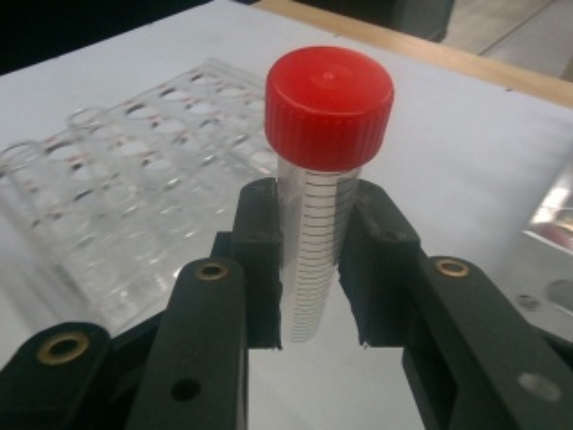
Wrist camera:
Roughly how far is the surface at (326, 149) from the red-capped tube @ (317, 192) in the actual scene? [inches] Just the number.

0.5

Which is nearer in depth, the surface at (452, 33) or the red-capped tube @ (317, 192)?

red-capped tube @ (317, 192)

Camera distance of the surface at (534, 303)? [inches] Just the number.

6.7

